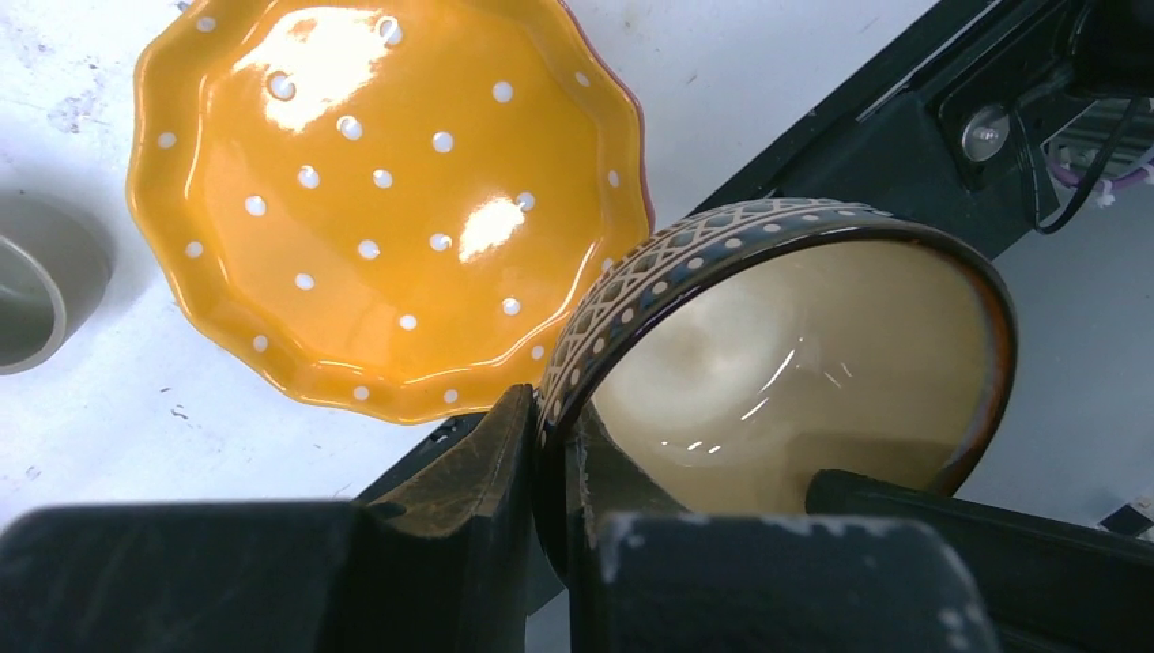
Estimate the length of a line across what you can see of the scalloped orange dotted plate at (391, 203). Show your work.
True size ≈ 19.8 cm
Opposite edges: (132, 211), (651, 211)
Size in the image = 651 − 132 = 519 px
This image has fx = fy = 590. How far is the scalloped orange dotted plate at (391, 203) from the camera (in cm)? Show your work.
Distance from the camera = focal length × true size ÷ size in the image = 590 × 19.8 ÷ 519 = 22.5 cm
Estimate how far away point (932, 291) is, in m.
0.126
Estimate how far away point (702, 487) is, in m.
0.170
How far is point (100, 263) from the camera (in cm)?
25.9
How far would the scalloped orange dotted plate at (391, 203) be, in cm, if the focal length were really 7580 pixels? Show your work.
Distance from the camera = focal length × true size ÷ size in the image = 7580 × 19.8 ÷ 519 = 289.2 cm
